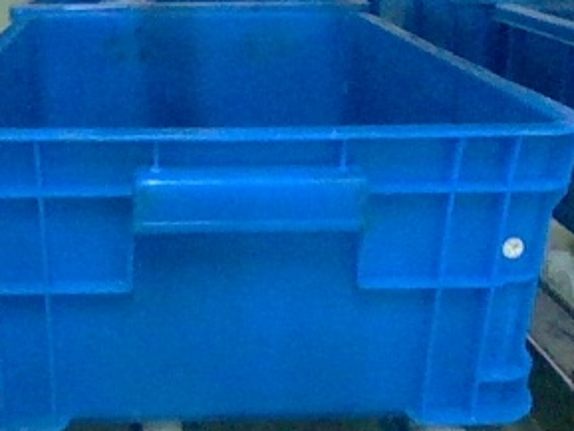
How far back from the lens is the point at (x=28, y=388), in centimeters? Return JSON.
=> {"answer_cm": 38.2}
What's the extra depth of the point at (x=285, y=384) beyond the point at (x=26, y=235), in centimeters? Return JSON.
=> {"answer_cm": 5.8}
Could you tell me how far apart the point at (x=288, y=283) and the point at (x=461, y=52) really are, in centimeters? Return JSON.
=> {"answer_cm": 55.7}
